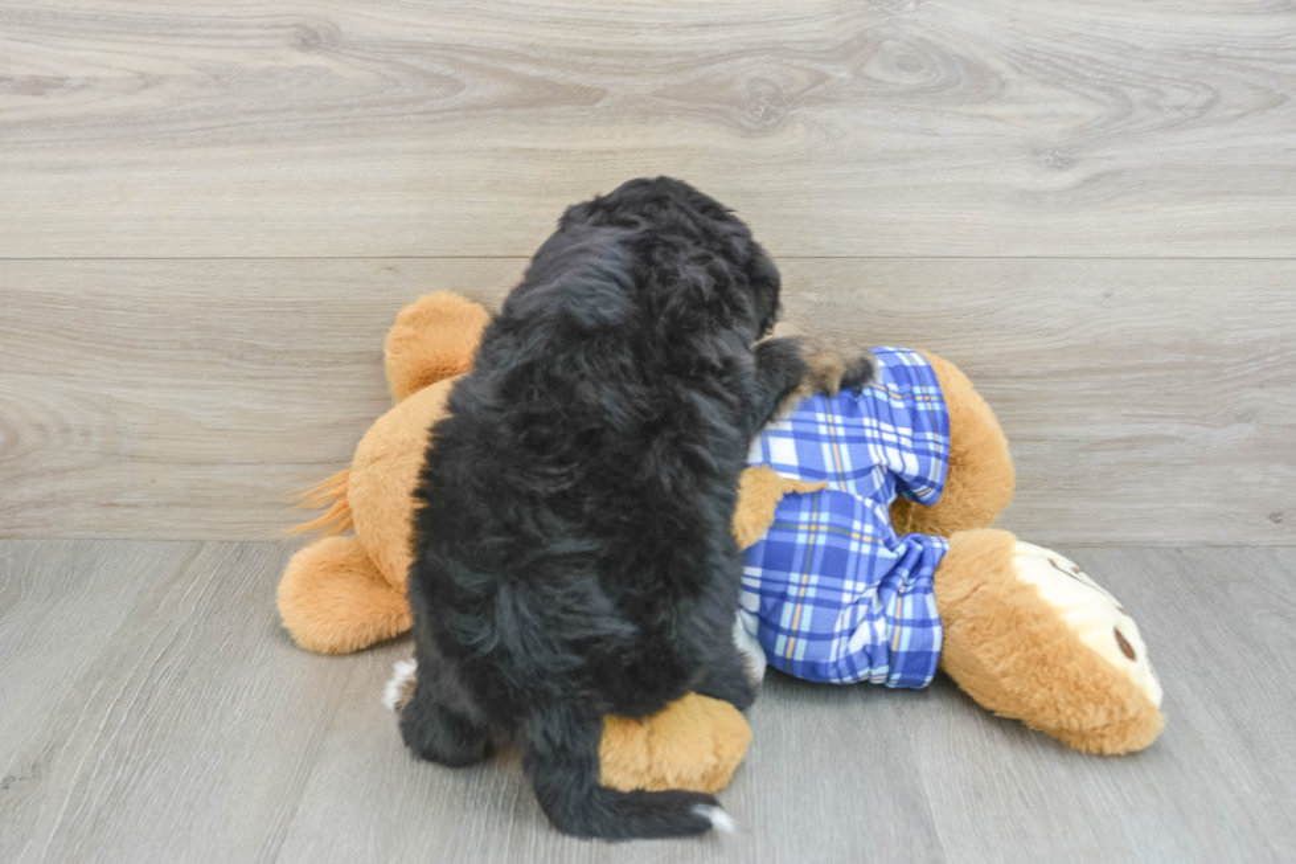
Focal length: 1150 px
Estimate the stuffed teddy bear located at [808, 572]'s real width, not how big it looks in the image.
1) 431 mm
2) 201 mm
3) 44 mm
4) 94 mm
2) 201 mm
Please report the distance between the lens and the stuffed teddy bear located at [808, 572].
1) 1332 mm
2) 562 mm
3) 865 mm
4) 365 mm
2) 562 mm
